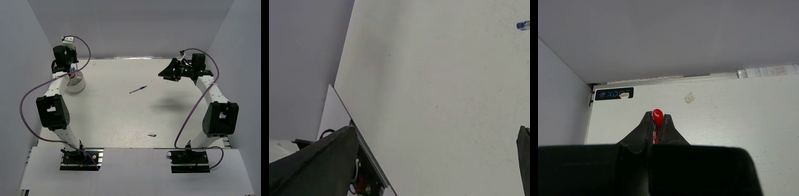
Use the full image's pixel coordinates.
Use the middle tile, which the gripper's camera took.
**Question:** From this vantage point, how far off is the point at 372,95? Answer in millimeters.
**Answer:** Around 736 mm.

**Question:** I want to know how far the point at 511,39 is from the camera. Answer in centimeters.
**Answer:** Around 39.4 cm.

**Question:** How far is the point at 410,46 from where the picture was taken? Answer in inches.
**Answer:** Around 23.9 in.

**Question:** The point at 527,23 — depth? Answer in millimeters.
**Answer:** Around 373 mm.

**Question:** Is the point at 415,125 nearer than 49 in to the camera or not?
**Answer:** Yes.

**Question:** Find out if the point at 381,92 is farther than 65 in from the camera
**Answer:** No.

